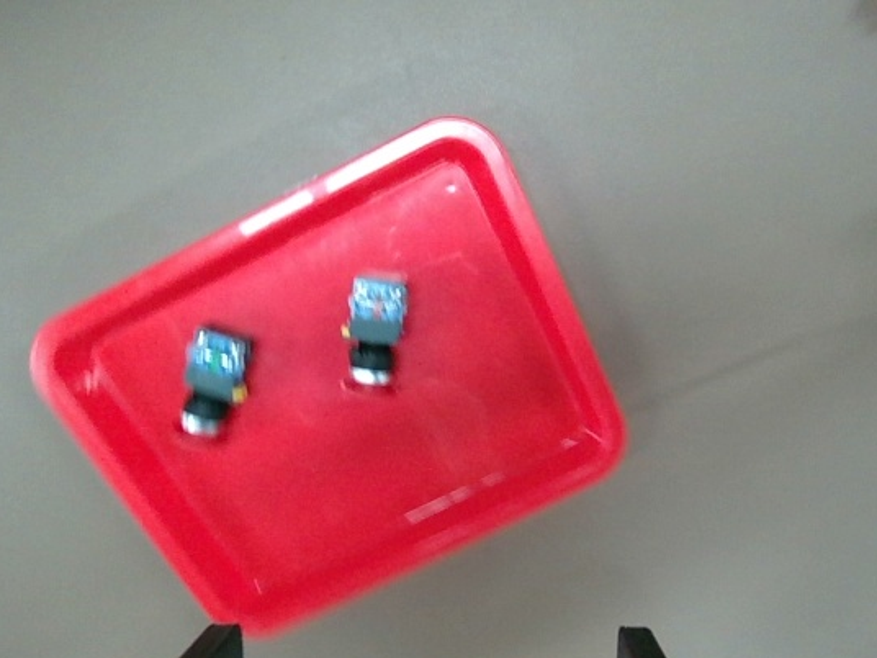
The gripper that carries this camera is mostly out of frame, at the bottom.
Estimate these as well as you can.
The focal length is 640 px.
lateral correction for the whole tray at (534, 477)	right
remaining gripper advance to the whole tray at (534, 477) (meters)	0.295
